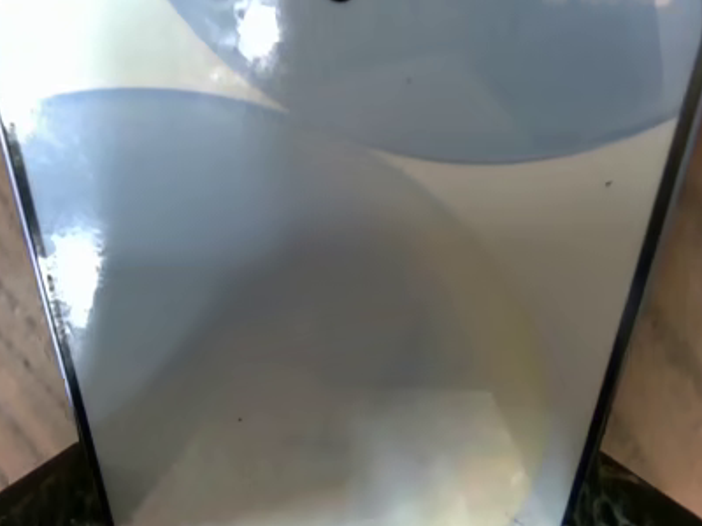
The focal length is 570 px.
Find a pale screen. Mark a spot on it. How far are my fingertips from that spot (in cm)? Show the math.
Where the fingertips would meet: at (341, 476), depth ~ 9.5 cm
Pale screen: at (346, 309), depth ~ 7.2 cm
Ahead = object depth - fingertip depth = 7.2 - 9.5 = -2.3 cm
Right of the fingertips ~ 0.1 cm
Down from the fingertips ~ -2.9 cm
Straight-line distance = sqrt(ahead**2 + right**2 + down**2) = sqrt((-2.3)**2 + 0.1**2 + (-2.9)**2) = 3.7 cm
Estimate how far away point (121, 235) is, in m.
0.069
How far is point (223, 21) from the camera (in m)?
0.058
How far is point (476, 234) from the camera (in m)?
0.067
